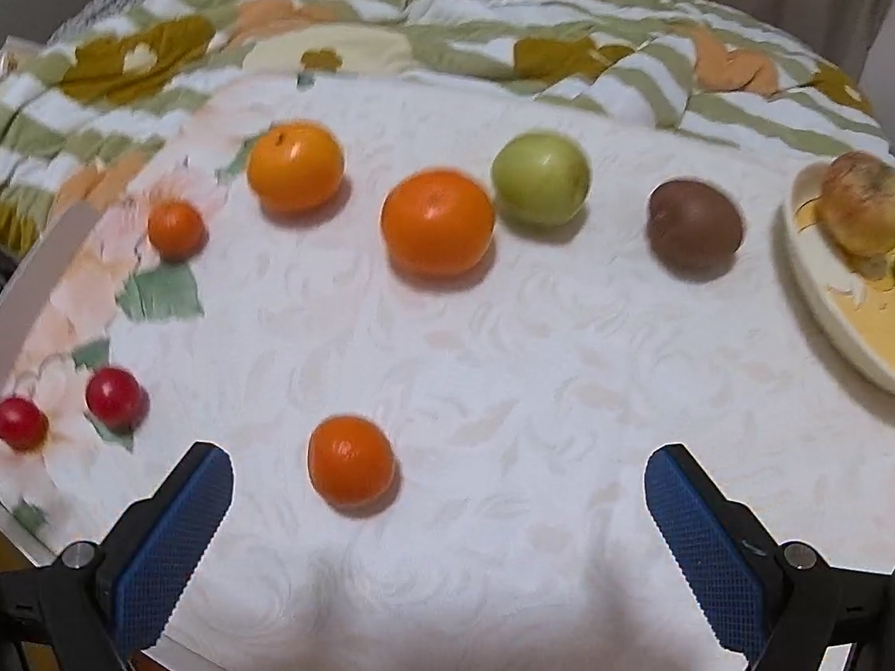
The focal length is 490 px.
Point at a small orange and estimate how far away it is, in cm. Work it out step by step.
Pixel: (349, 467)
Opposite edges: (307, 466), (399, 466)
Apparent span = 399 − 307 = 92 px
Real span ≈ 3.6 cm
Depth = focal length × real span ÷ apparent span = 490 × 3.6 ÷ 92 = 19.2 cm
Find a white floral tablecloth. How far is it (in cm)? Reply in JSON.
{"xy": [514, 405], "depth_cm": 21.9}
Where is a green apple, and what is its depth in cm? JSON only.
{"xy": [540, 177], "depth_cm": 24.3}
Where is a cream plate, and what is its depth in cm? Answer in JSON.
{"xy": [858, 341], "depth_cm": 18.8}
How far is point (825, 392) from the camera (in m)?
0.210
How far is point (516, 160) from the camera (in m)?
0.249
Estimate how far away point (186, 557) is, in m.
0.080
